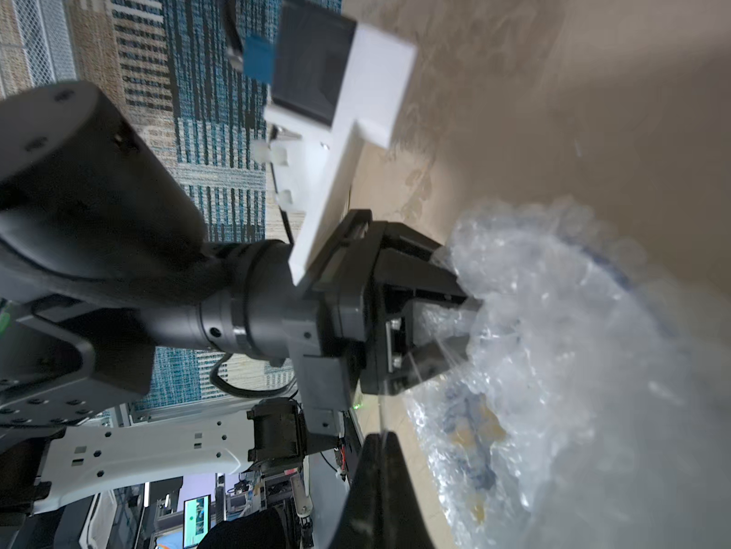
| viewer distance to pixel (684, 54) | 10.5 centimeters |
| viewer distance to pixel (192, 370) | 75.7 centimeters |
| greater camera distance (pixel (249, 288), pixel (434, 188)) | pixel (434, 188) |
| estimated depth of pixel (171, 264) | 13.3 centimeters |
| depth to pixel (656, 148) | 11.3 centimeters |
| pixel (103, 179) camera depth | 10.4 centimeters |
